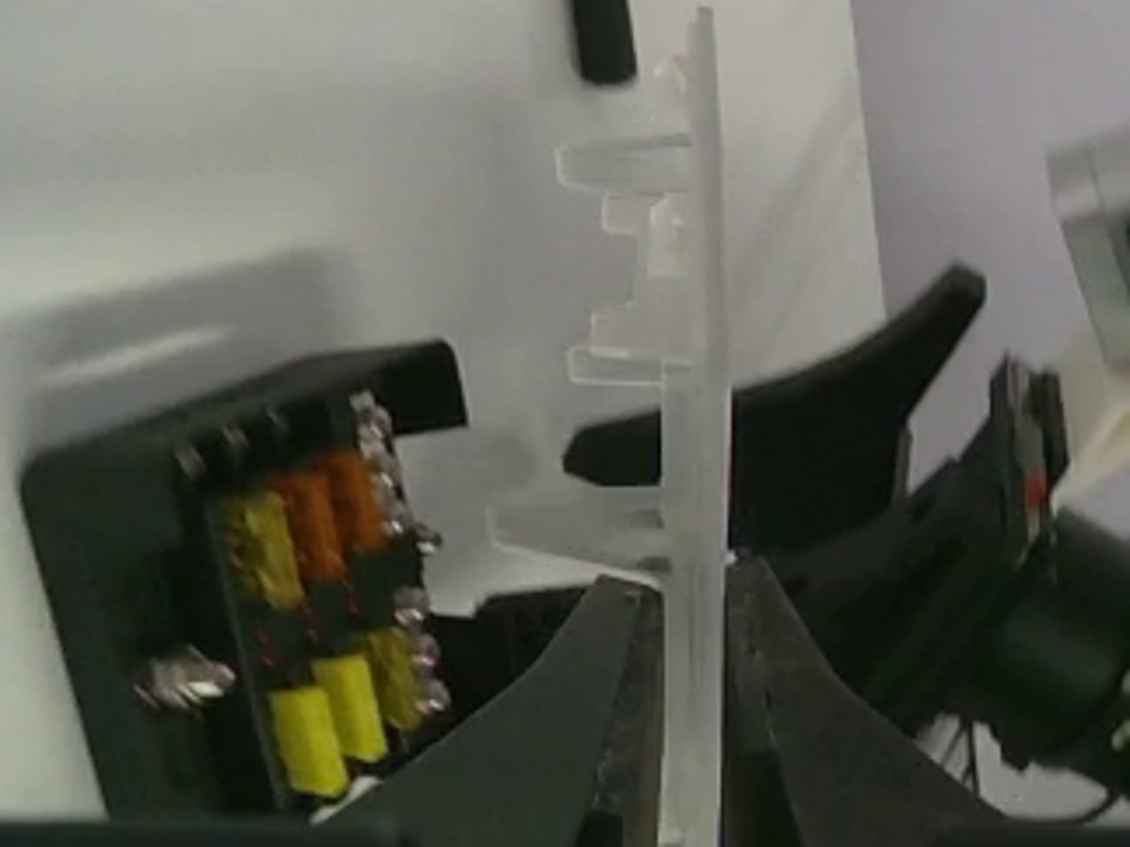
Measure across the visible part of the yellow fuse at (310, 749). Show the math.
True span: about 2.0 cm
Edges: (295, 689), (321, 794)
Apparent span = sqrt((321 - 295)^2 + (794 - 689)^2) = 108 px
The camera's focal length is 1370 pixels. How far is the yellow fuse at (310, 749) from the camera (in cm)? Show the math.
Depth = focal length * true span / apparent span = 1370 * 2.0 / 108 = 25.4 cm
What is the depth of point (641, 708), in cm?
10.2
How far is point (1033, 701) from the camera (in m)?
0.30
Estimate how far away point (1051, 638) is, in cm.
29.4
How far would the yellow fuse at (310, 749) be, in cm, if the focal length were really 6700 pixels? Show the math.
Depth = focal length * true span / apparent span = 6700 * 2.0 / 108 = 124.1 cm
